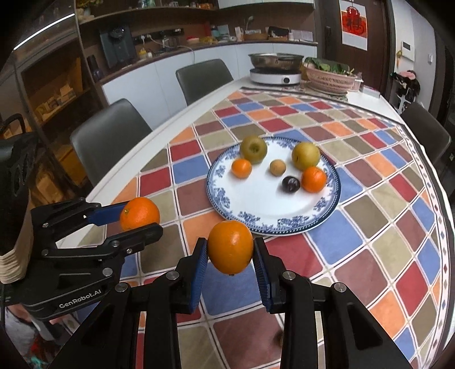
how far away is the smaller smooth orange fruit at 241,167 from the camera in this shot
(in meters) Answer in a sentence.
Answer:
Along the camera's viewing axis, the smaller smooth orange fruit at 241,167 is 0.276 m out.
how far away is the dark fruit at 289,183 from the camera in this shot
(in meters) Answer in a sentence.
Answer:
Along the camera's viewing axis, the dark fruit at 289,183 is 0.245 m out.
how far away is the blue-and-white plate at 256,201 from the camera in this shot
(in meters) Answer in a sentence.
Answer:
Along the camera's viewing axis, the blue-and-white plate at 256,201 is 0.256 m out.
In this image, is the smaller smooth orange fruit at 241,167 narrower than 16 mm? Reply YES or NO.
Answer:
NO
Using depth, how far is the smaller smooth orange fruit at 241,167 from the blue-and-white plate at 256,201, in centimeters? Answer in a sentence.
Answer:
The vector from the smaller smooth orange fruit at 241,167 to the blue-and-white plate at 256,201 has a length of 6.1 cm.
